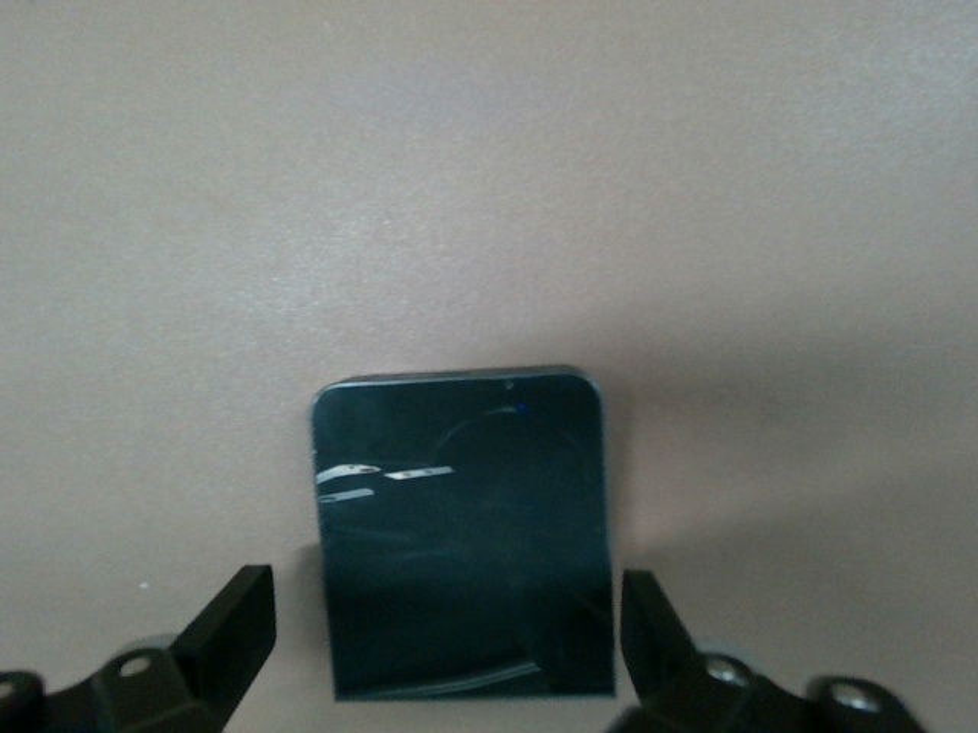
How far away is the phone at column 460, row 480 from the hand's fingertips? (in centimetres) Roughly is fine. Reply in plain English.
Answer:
Straight-line range from the fingertips to the phone at column 460, row 480: 4 centimetres.
